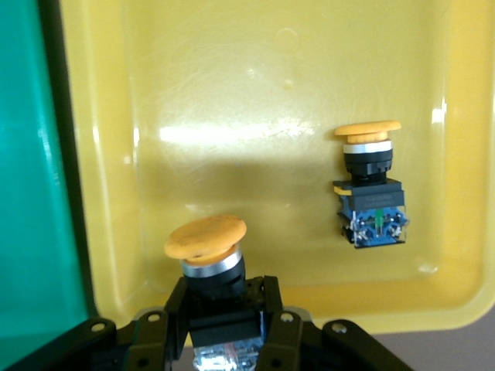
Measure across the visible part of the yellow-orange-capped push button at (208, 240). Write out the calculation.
Actual size ≈ 3.7 cm
Opposite edges: (165, 251), (245, 231)
Apparent size = √((245 - 165)² + (251 - 231)²) = 82 px
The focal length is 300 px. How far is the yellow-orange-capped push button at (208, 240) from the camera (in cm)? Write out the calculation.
Distance from the camera = focal length · actual size / apparent size = 300 · 3.7 / 82 = 13.5 cm
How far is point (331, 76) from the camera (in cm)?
20.3
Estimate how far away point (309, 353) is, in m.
0.106
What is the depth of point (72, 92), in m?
0.174
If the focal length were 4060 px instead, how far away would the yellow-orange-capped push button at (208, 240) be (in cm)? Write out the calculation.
Distance from the camera = focal length · actual size / apparent size = 4060 · 3.7 / 82 = 183.2 cm
